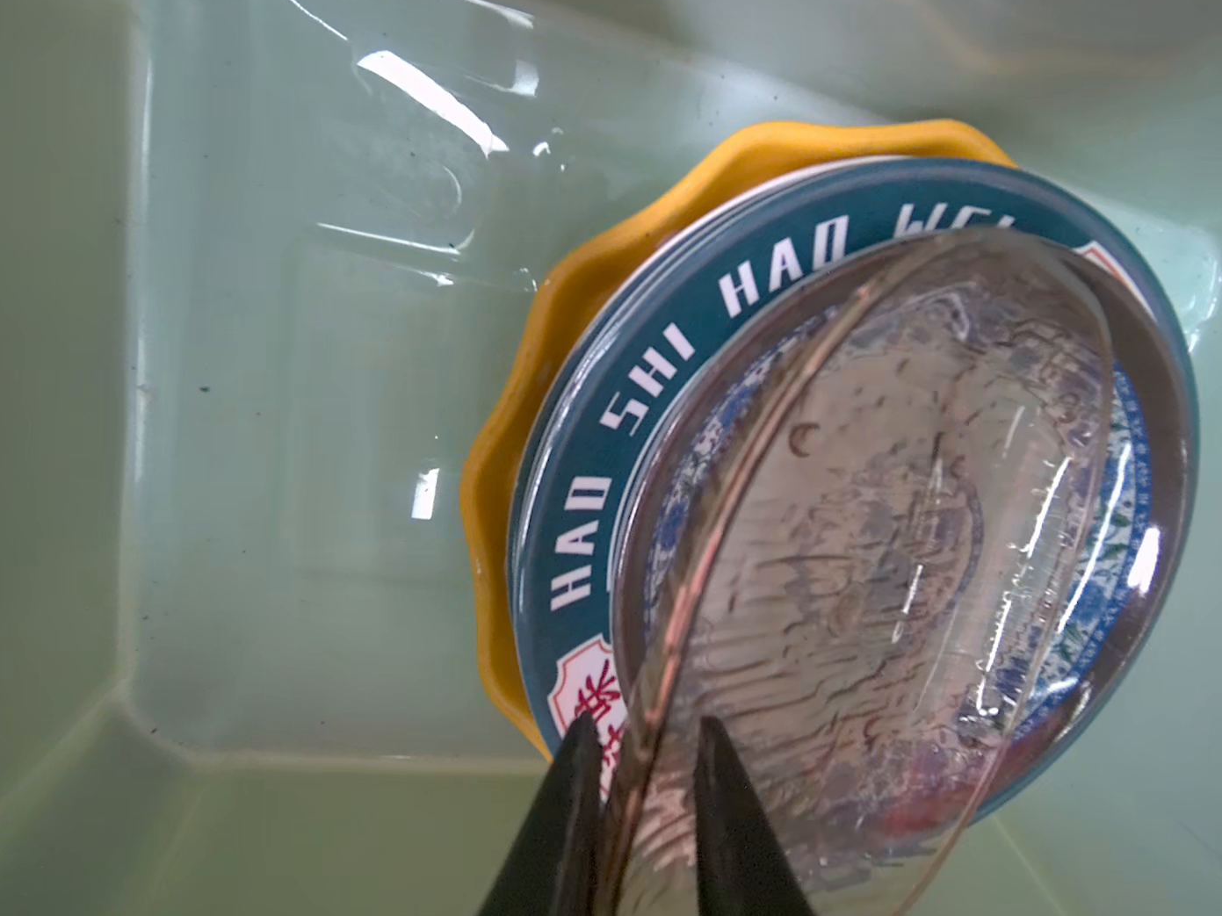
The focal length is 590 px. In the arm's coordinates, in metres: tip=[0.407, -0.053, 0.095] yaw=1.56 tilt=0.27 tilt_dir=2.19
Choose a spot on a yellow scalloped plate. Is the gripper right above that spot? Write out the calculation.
Yellow scalloped plate: pixel (768, 149)
Going straight down, the gripper lands at: (599, 585)
Gap right in the picture ≈ 0.041 m
Gap up in the picture ≈ 0.087 m
Picture right, in the arm's axes = (cos(yaw), sin(yaw)) = (cos(1.56), sin(1.56)) = (0.011, 1.000)
Picture up, in the arm's axes = (-sin(yaw), cos(yaw)) = (-1.000, 0.011)
Move = gap right × picture right + gap up × picture up = 0.041 × (0.011, 1.000) + 0.087 × (-1.000, 0.011) = (-0.087, 0.042) m
New position = tip + move = (0.407, -0.053) + (-0.087, 0.042) = (0.320, -0.011) m
Distance to move = √((-0.087)² + 0.042²) = 0.097 m
Lined up (within 0.02 m)? 0.097 ≥ 0.02, so no
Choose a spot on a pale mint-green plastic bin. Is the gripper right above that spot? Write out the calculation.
Pale mint-green plastic bin: pixel (188, 248)
Going straight down, the gripper lands at: (599, 585)
Gap right in the picture ≈ -0.087 m
Gap up in the picture ≈ 0.069 m
Picture right, in the arm's axes = (cos(yaw), sin(yaw)) = (cos(1.56), sin(1.56)) = (0.011, 1.000)
Picture up, in the arm's axes = (-sin(yaw), cos(yaw)) = (-1.000, 0.011)
Move = gap right × picture right + gap up × picture up = -0.087 × (0.011, 1.000) + 0.069 × (-1.000, 0.011) = (-0.070, -0.086) m
New position = tip + move = (0.407, -0.053) + (-0.070, -0.086) = (0.337, -0.139) m
Distance to move = √((-0.070)² + (-0.086)²) = 0.111 m
Lined up (within 0.02 m)? 0.111 ≥ 0.02, so no
